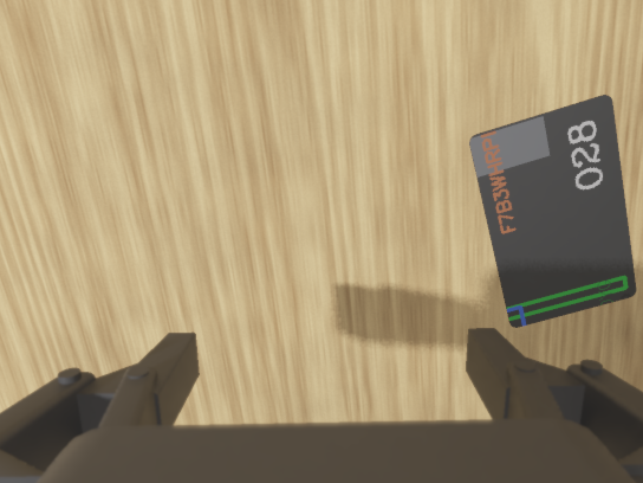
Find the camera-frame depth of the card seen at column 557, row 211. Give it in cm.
approx. 19cm

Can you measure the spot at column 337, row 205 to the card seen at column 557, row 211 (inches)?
approx. 3in

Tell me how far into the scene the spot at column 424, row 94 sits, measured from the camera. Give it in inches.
approx. 7in

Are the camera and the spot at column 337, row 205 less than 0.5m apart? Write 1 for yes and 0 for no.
1

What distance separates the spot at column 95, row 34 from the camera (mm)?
approx. 182mm

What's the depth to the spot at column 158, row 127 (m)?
approx. 0.19m

